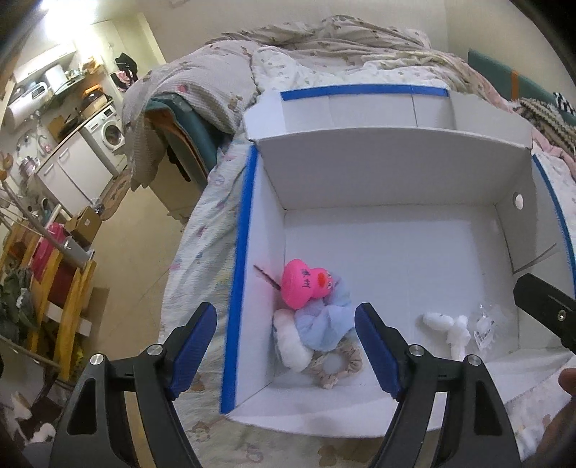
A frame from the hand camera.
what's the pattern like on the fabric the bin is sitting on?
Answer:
it's a pale fabric with a faint, scattered print on it.
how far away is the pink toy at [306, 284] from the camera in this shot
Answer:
about 18.5cm
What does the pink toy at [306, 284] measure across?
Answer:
about 4.6cm
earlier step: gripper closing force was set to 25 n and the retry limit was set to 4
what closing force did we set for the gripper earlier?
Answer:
the gripper closing force was set to 25 n.
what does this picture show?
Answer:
it shows a black gripper in front of a white, blue-edged bin holding a handful of small soft things, in a lived-in room.
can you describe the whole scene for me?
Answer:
a white bin with blue edging sits on a pale printed fabric, with a few small soft-looking items inside, including pink, light blue and white ones. black gripper parts reach in from the bottom and right of the view. behind it there's a chair draped with rumpled cloth, and a cluttered room with a front-loading machine off to the left.
